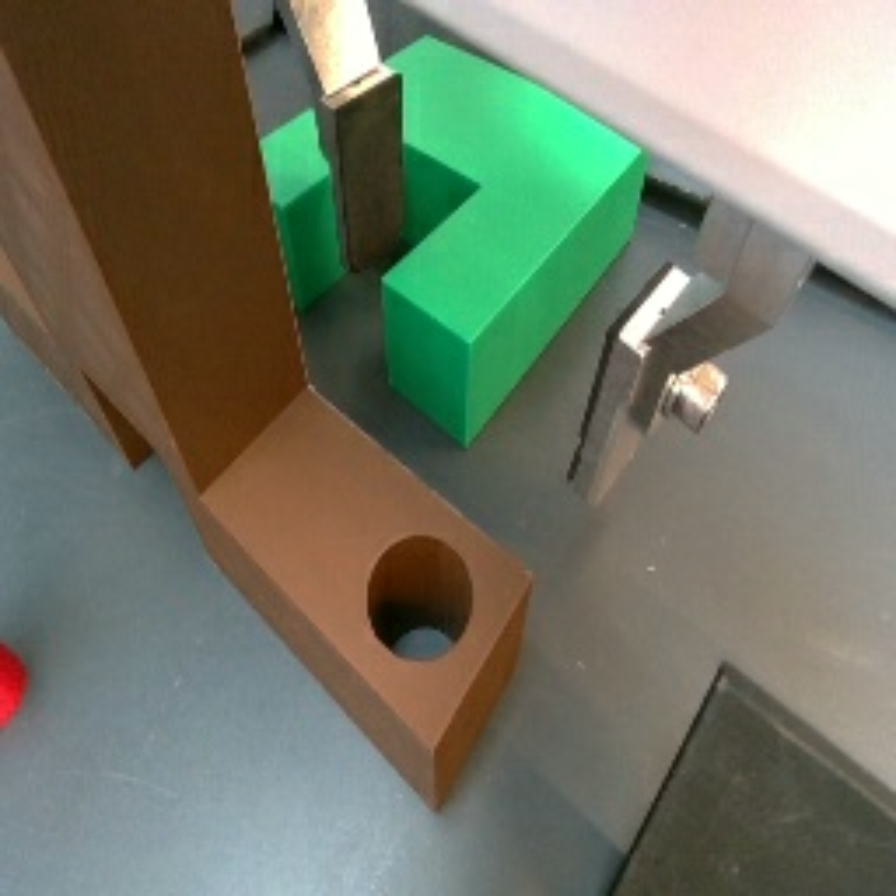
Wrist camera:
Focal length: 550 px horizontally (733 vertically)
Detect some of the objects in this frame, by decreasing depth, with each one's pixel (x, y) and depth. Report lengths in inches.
1. green U-shaped block: [519, 201]; 6.4 in
2. black flat plate: [754, 799]; 3.2 in
3. brown block with hole: [134, 208]; 3.1 in

